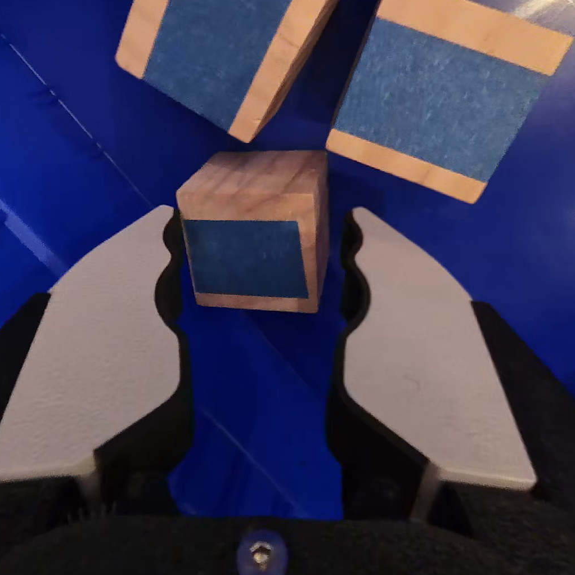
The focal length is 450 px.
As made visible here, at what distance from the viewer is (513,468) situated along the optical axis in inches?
2.67

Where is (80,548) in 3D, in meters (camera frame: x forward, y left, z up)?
(0.052, 0.023, -0.028)

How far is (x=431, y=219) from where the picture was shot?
155mm

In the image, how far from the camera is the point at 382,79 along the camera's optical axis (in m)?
0.10

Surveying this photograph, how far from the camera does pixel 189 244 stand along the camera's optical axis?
0.13 metres

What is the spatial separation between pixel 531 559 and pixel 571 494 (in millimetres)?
12

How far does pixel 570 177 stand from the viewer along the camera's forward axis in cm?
14.0

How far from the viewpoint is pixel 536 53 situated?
3.55 inches

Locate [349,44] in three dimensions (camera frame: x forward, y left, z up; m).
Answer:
(0.128, -0.018, 0.073)

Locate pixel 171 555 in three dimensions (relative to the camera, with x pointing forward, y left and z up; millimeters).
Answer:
(52, 13, -29)

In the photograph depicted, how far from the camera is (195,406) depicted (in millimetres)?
155

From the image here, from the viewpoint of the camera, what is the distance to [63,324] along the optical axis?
8.4cm

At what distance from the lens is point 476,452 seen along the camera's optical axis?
69 mm
